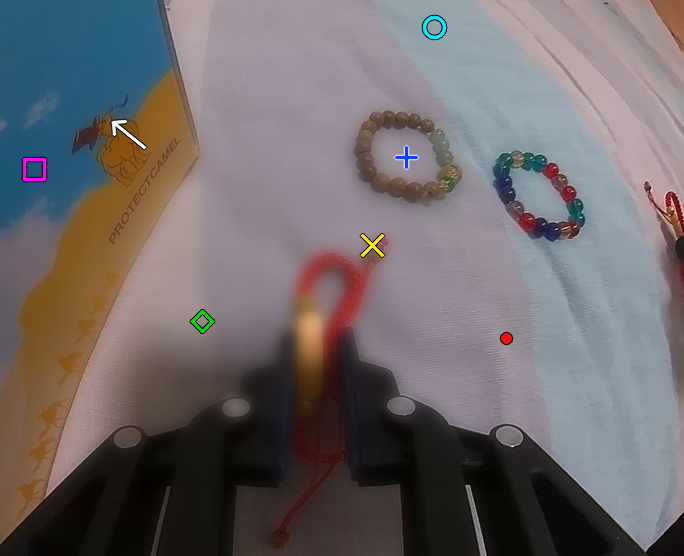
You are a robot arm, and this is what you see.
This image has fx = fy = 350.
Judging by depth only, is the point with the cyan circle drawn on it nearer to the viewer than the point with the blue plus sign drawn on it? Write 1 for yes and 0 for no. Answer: 0
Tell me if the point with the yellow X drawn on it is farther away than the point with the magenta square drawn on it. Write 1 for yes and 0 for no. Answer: 1
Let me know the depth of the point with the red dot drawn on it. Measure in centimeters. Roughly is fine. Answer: The camera is separated from the point with the red dot drawn on it by 15 centimeters.
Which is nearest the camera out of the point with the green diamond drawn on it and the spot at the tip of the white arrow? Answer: Between the point with the green diamond drawn on it and the spot at the tip of the white arrow, the one more in the foreground is the spot at the tip of the white arrow.
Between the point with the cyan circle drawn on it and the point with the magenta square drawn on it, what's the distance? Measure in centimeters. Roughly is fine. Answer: The distance separating the point with the cyan circle drawn on it and the point with the magenta square drawn on it is roughly 32 centimeters.
